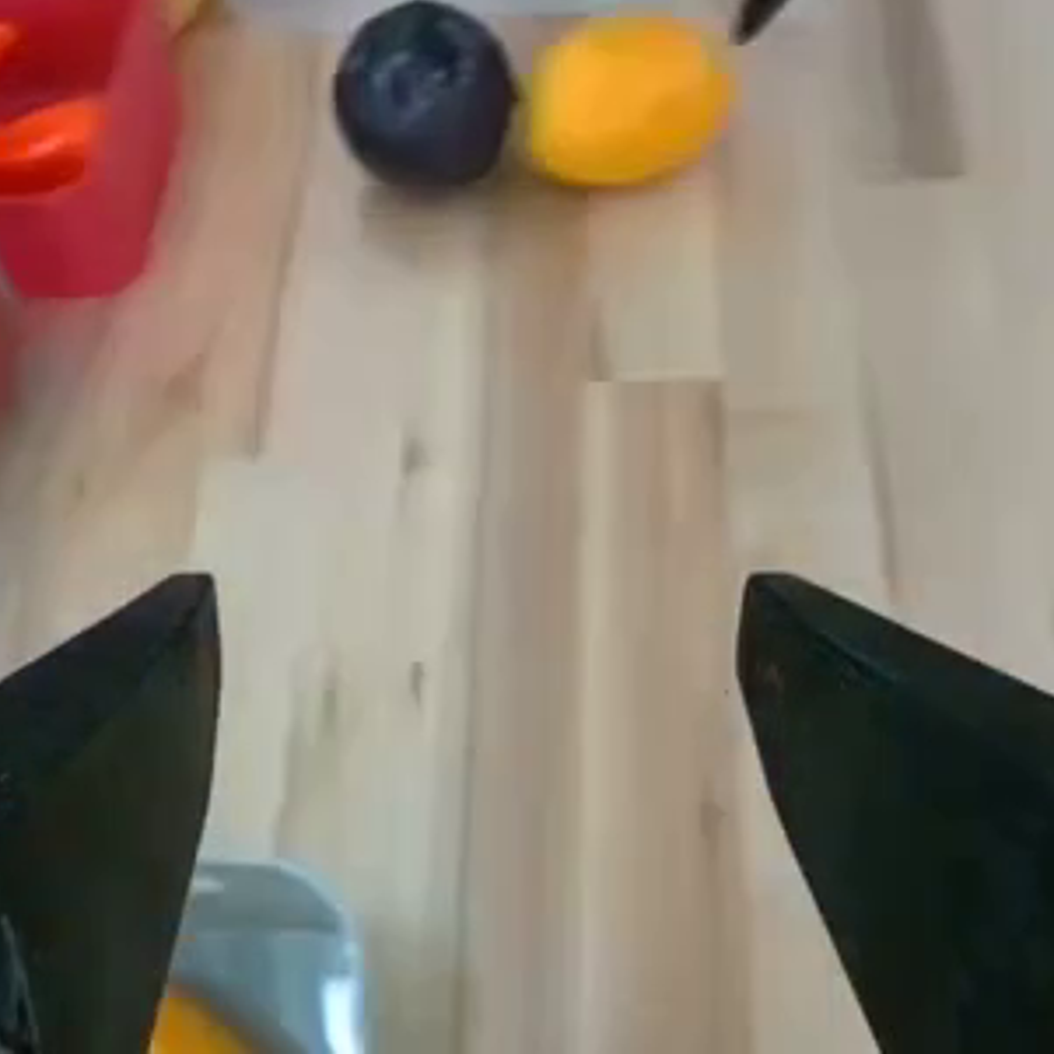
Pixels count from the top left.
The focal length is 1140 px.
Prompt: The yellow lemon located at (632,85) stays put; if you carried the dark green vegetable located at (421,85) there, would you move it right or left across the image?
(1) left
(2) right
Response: 2

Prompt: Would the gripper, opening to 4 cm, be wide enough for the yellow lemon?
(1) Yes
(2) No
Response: 2

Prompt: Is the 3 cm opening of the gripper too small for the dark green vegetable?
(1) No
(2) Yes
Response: 2

